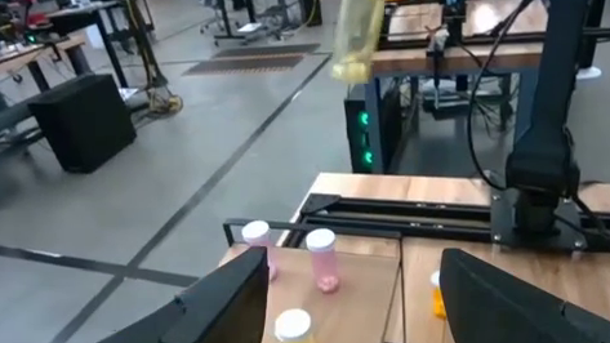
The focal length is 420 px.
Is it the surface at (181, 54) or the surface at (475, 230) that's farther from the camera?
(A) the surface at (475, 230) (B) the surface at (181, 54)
B
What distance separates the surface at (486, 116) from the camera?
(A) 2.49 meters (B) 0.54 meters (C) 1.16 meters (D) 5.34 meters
A
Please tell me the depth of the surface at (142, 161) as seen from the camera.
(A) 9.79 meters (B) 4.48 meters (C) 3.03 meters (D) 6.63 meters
C
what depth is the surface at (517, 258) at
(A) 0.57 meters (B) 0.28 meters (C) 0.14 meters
A
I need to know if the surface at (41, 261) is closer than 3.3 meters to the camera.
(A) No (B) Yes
B
